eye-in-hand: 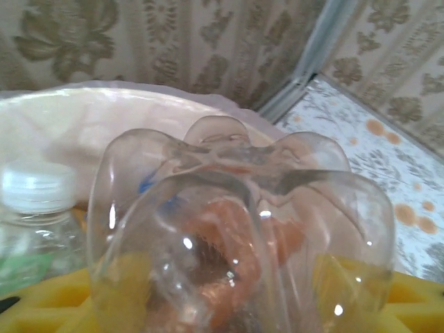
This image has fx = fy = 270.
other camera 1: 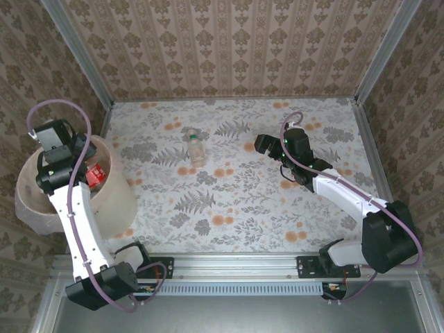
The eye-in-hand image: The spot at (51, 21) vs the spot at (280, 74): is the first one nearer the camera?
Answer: yes
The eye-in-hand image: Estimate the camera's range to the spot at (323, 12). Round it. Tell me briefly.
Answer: I'd say 49cm.
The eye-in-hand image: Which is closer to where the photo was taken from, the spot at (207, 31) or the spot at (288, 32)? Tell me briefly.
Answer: The spot at (207, 31) is closest.
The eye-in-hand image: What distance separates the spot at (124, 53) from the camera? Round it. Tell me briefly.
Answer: Its depth is about 21cm.
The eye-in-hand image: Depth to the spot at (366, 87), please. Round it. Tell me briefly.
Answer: Its depth is about 57cm.
